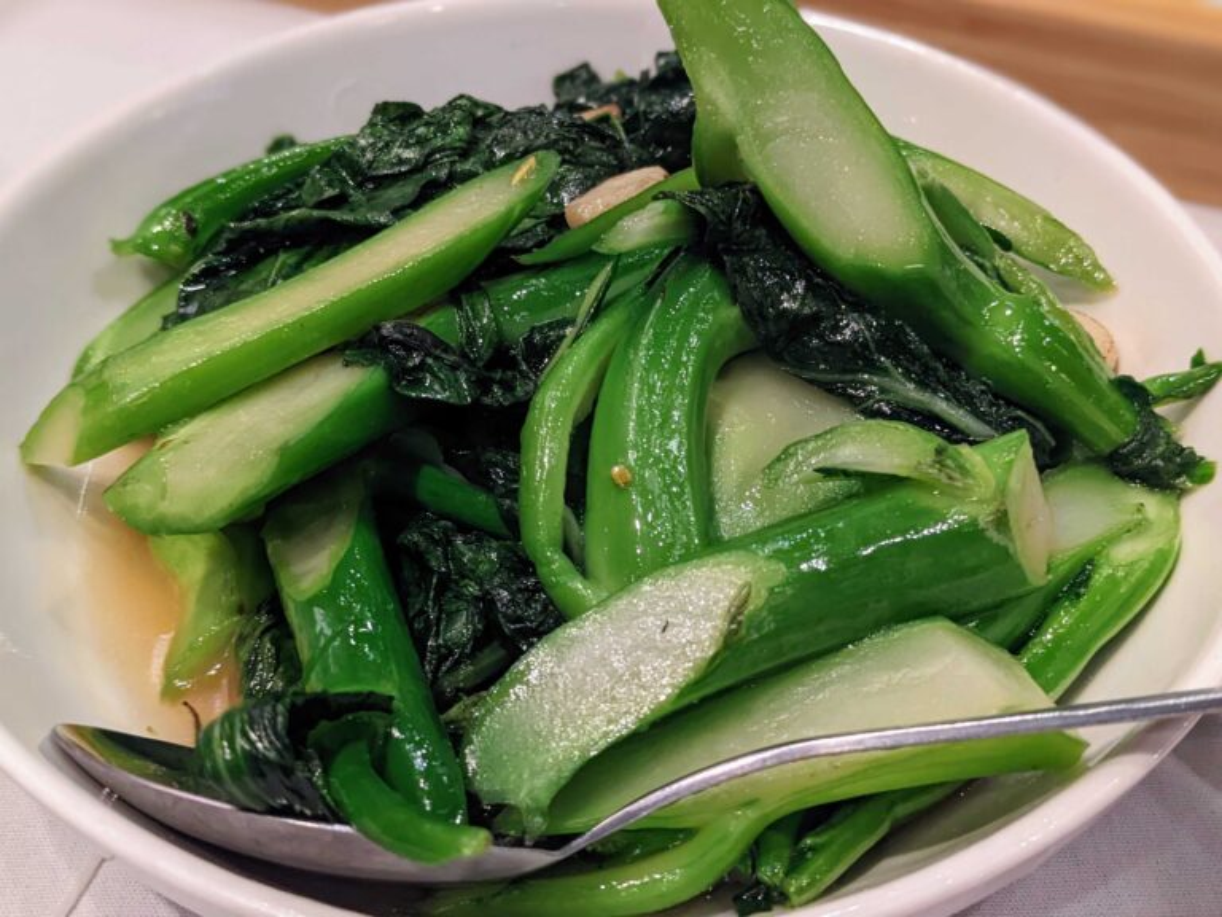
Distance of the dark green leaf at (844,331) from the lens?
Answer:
Roughly 24.7 centimetres.
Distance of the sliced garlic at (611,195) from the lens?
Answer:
Roughly 27.8 centimetres.
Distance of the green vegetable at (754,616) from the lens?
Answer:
Roughly 21.8 centimetres.
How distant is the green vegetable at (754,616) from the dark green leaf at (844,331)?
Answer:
They're about 5.2 centimetres apart.
